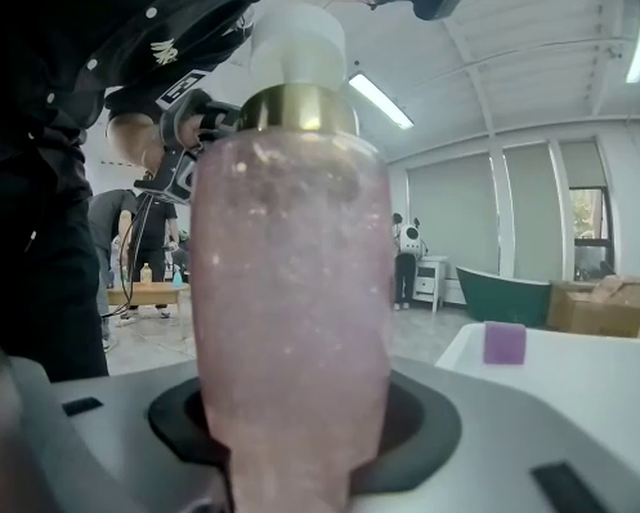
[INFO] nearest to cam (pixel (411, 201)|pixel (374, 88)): Pixel (374, 88).
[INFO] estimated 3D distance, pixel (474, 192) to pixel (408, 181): 1.24 meters.
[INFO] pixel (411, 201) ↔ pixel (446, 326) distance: 2.42 meters.
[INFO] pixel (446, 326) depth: 2.01 meters.
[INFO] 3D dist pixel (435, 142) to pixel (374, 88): 1.93 meters.
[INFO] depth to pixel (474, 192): 2.71 meters.
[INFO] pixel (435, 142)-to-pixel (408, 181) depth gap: 0.65 meters.
